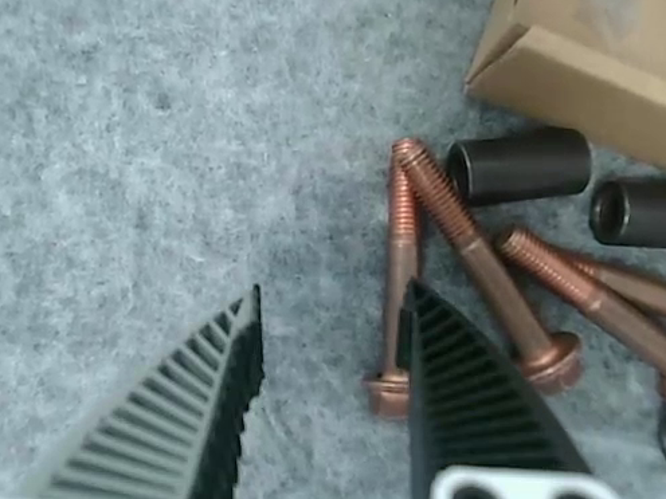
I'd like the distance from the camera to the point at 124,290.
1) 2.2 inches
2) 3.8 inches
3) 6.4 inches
3
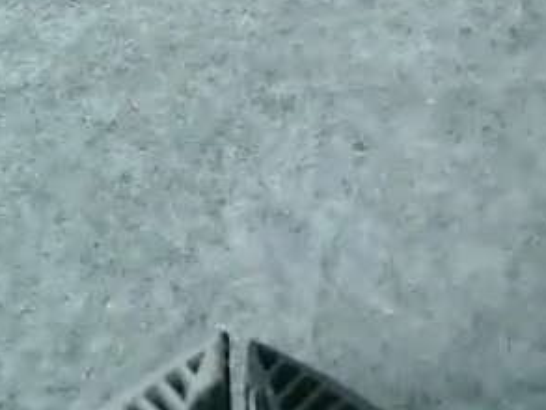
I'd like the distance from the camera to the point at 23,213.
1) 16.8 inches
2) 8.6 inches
2
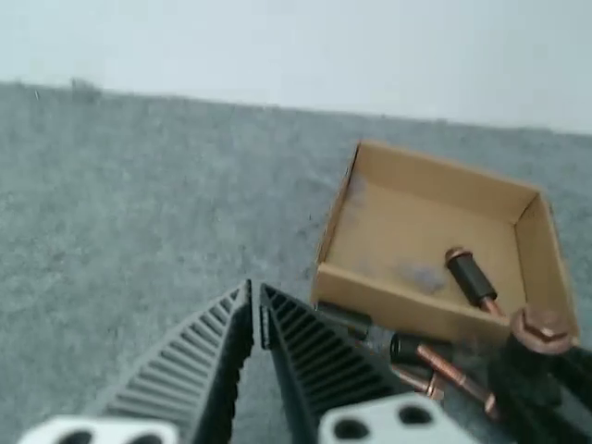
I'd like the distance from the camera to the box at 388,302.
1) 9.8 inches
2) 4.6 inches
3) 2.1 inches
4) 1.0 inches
1
